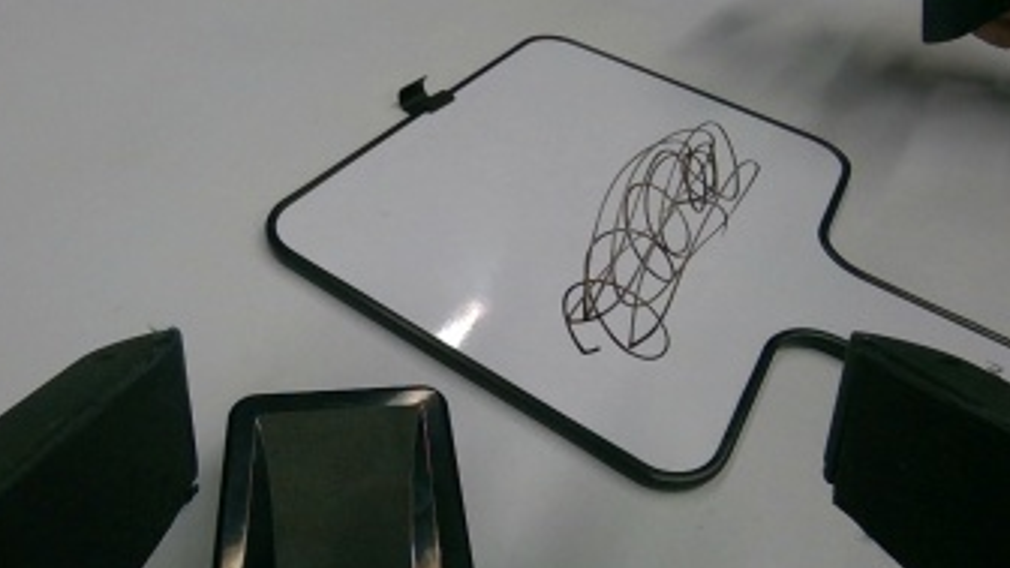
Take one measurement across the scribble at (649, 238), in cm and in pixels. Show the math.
Real span ≈ 3.7 cm
Edge pixels: (599, 212), (690, 259)
Apparent span = √((690 - 599)² + (259 - 212)²) = 102 px
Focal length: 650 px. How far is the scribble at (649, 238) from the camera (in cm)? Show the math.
Distance from the camera = focal length · real span / apparent span = 650 · 3.7 / 102 = 23.6 cm
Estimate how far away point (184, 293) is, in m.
0.203
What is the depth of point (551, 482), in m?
0.171
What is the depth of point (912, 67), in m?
0.367
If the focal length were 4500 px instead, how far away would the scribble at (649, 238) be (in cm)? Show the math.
Distance from the camera = focal length · real span / apparent span = 4500 · 3.7 / 102 = 163.2 cm
